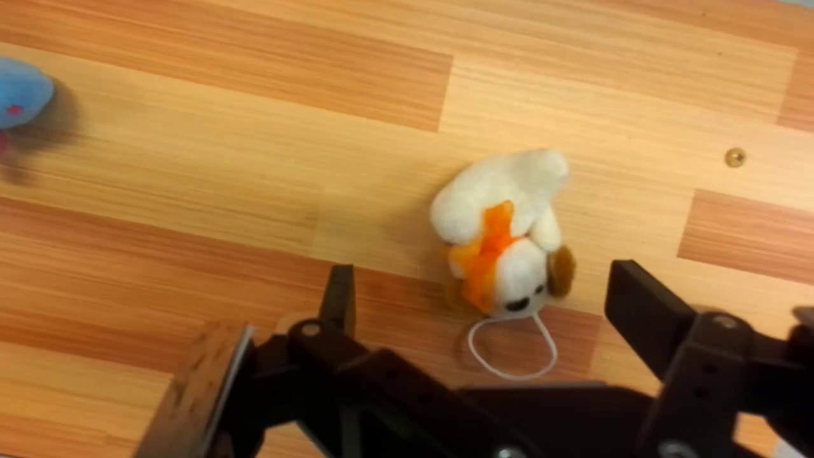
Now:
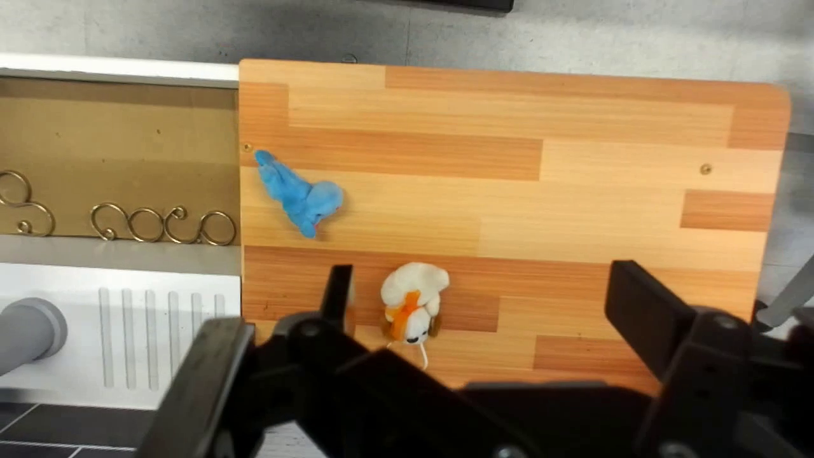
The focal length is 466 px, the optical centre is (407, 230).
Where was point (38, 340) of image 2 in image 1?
out of view
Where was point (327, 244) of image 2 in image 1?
[26, 192]
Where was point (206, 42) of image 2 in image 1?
out of view
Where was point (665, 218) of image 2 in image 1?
[655, 236]
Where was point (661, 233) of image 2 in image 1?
[644, 261]
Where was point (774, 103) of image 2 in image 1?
out of view
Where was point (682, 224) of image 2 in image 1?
[681, 251]
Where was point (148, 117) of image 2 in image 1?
out of view
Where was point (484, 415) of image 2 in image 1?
on the gripper
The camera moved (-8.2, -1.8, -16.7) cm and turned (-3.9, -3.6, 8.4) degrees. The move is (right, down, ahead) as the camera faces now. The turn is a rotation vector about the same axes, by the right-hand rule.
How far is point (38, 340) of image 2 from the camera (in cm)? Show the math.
Match in image 1: out of view, so can't triangulate
Estimated depth ≈ 36.0 cm
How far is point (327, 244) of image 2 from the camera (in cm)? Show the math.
Match in image 1: (26, 192)
Lens distortion: small
Without the rotation = (26, 192) rotated by (3.9, 3.6, -8.4) degrees = (68, 214)
Parallax in x = 68 - 327 = -259 px
Pixels from centre = 68 - 407 = -339 px
Depth = (focal length × move right - pixels from centre × move ahead) / parallax = (466 × (-8.2) - (-339) × (-16.7)) / (-259) = (-3821.2 - 5661.3) / (-259) = -9482.5 / (-259) = 36.6 cm
